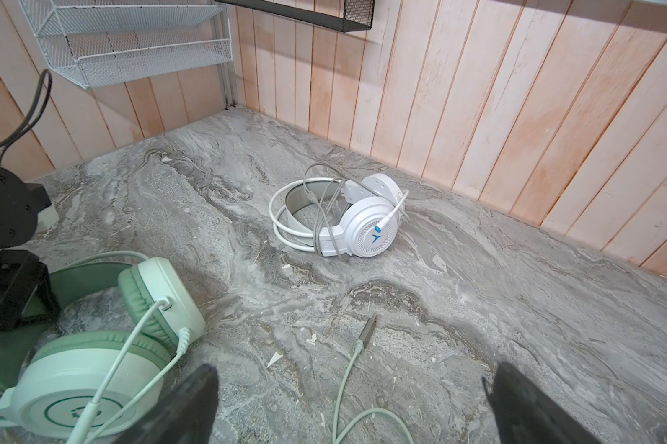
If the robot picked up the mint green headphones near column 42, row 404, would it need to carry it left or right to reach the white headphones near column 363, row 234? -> right
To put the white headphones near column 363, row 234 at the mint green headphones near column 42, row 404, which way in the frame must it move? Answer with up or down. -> down
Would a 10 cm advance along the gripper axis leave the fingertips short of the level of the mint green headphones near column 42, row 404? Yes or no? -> No.
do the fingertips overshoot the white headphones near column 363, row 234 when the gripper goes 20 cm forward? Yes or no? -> No.
